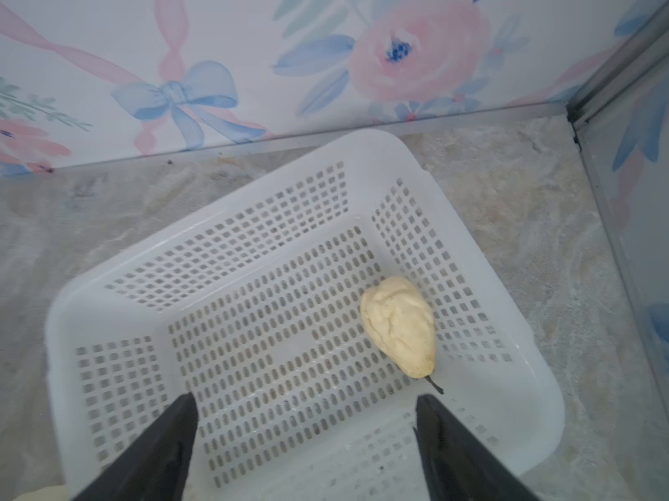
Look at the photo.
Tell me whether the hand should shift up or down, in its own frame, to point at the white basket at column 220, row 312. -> down
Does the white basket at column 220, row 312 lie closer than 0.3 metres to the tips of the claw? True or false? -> true
